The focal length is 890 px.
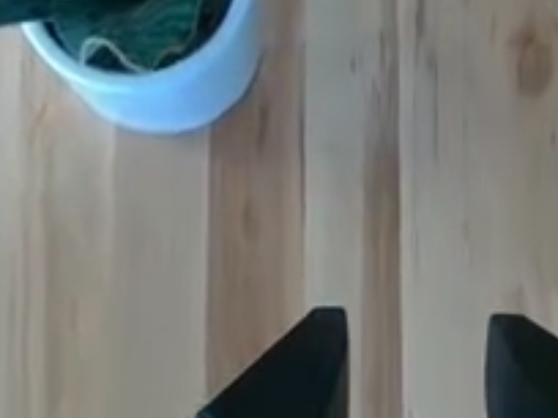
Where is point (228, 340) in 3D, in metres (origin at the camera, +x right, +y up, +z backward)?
(-0.022, -0.060, -0.407)

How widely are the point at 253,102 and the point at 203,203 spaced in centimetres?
5.3

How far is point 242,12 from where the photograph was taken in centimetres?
35.5

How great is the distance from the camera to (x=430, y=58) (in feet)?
1.39

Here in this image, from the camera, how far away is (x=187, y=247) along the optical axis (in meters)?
0.41

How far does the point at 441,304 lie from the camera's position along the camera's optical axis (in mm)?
406

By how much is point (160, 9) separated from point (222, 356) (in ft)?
0.61

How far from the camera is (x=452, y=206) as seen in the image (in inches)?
16.24

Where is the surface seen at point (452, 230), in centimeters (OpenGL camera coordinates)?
(8.2, -1.0, -41.1)

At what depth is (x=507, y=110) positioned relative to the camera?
16.46 inches

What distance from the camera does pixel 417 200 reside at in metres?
0.41

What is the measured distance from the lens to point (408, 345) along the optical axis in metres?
0.40

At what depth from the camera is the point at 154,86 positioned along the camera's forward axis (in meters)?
0.36

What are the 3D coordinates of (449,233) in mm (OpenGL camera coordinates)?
(81, -11, -411)
